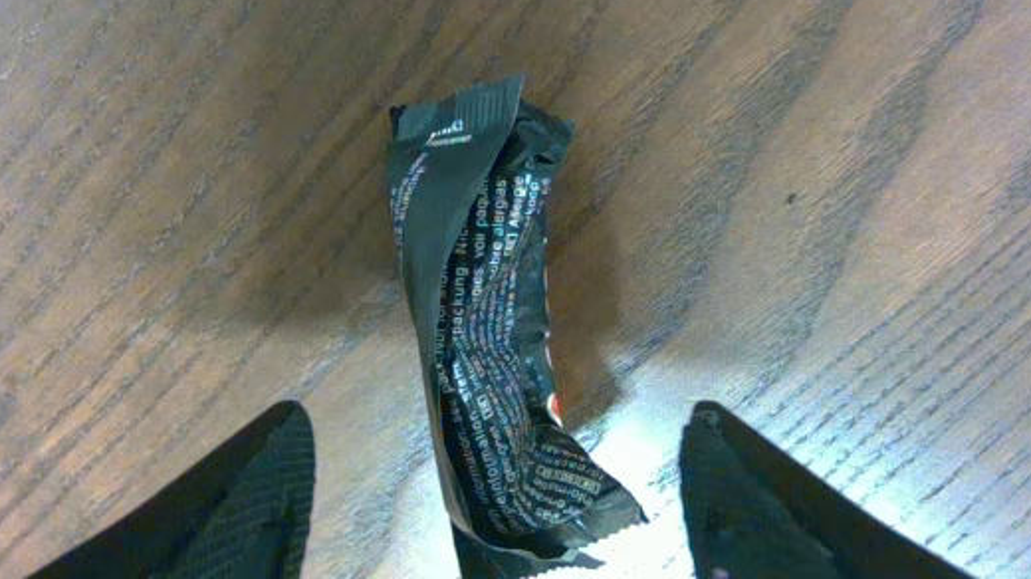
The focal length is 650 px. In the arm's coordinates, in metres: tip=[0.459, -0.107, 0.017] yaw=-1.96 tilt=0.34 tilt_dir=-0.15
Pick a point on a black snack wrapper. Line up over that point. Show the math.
Black snack wrapper: pixel (536, 502)
Going straight down, the gripper lands at: (497, 449)
Offset right in the picture ≈ 0.006 m
Offset up in the picture ≈ -0.009 m
Picture right, in the arm's axes = (cos(yaw), sin(yaw)) = (cos(-1.96), sin(-1.96)) = (-0.379, -0.925)
Picture up, in the arm's axes = (-sin(yaw), cos(yaw)) = (0.925, -0.379)
Move = offset right × picture right + offset up × picture up = 0.006 × (-0.379, -0.925) + (-0.009) × (0.925, -0.379) = (-0.011, -0.002) m
New position = tip + move = (0.459, -0.107) + (-0.011, -0.002) = (0.448, -0.109) m
Distance to move = √((-0.011)² + (-0.002)²) = 0.011 m
Lined up before moving (within 0.02 m)? 0.011 < 0.02, so yes
